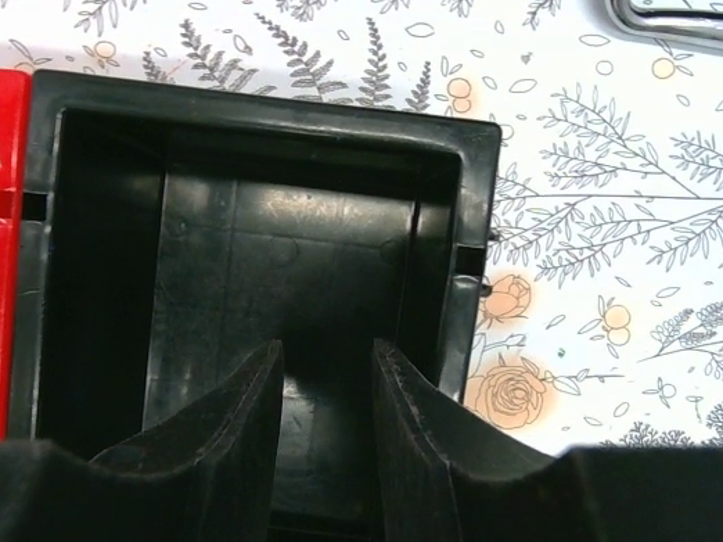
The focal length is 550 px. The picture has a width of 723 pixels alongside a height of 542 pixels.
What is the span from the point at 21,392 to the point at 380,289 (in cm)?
12.8

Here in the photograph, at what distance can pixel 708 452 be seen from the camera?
0.035 m

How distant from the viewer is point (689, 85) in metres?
0.216

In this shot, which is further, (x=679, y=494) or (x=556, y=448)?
(x=556, y=448)

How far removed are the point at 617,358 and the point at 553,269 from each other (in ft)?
0.145

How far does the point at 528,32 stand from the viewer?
214mm

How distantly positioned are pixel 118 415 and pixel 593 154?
0.204 metres

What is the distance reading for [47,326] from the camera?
0.453 ft

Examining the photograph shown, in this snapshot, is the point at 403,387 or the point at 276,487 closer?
the point at 403,387

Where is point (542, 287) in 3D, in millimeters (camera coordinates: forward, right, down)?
(219, 71, 7)

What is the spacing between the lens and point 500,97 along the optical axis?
0.215 metres

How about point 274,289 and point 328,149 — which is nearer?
point 328,149

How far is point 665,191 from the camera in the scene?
21.8cm

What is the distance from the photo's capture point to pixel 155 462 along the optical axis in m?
0.067

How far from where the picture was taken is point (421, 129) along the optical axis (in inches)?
5.38

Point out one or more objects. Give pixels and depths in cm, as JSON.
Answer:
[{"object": "black bin", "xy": [234, 237], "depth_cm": 21.4}]

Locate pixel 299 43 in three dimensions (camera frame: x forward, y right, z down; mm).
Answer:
(211, -24, -88)

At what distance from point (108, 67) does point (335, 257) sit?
4.60 inches
